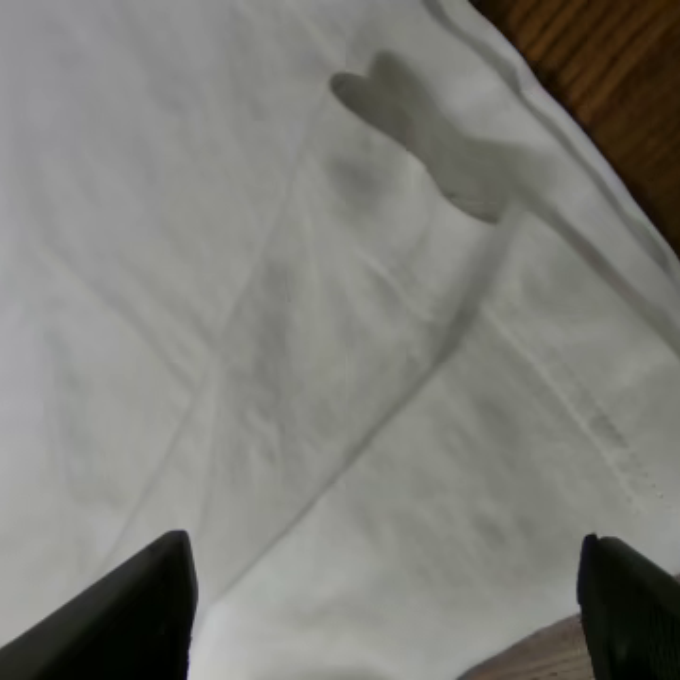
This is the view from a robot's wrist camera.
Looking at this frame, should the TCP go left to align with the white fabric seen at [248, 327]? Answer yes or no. yes
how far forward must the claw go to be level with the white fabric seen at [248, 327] 9.4 centimeters
